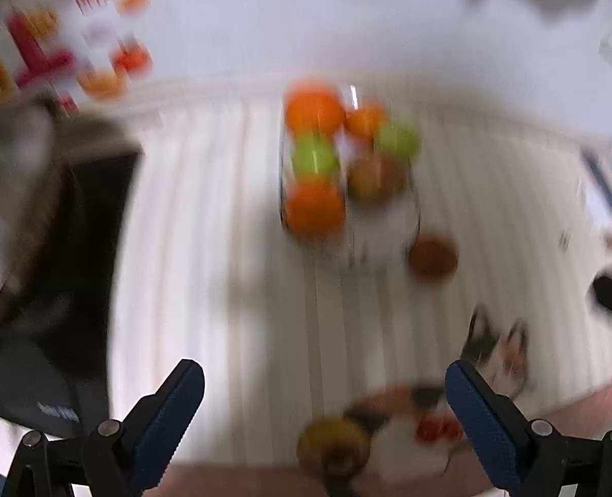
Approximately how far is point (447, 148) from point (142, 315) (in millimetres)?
472

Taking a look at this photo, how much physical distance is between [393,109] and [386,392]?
0.408 meters

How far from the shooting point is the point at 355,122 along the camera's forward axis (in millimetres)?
369

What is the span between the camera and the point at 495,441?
0.195ft

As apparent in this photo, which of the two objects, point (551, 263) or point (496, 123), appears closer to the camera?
point (551, 263)

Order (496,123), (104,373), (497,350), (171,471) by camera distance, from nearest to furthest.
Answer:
(171,471) < (104,373) < (497,350) < (496,123)

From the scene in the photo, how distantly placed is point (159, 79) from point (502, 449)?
51.5cm

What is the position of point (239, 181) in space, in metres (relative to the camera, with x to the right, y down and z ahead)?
(-0.084, -0.085, 0.380)

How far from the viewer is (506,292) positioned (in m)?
0.337

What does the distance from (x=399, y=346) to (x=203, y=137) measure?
373 mm

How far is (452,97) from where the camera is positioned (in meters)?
0.425

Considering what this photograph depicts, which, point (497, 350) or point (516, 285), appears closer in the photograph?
point (497, 350)

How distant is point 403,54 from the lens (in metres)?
0.369

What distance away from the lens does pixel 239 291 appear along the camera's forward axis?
0.324 meters

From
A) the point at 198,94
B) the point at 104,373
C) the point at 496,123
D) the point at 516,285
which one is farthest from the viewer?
the point at 496,123

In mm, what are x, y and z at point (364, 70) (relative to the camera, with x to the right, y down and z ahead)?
(82, -264, 399)

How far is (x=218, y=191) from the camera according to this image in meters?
0.372

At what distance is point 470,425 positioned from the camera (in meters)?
0.075

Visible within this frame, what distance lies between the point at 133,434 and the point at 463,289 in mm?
361

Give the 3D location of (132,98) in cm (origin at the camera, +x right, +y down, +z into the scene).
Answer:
(-26.8, -23.5, 38.8)

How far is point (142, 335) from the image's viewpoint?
0.979ft

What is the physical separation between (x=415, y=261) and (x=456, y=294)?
7.6cm

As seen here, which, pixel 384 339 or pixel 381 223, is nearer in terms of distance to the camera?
pixel 384 339
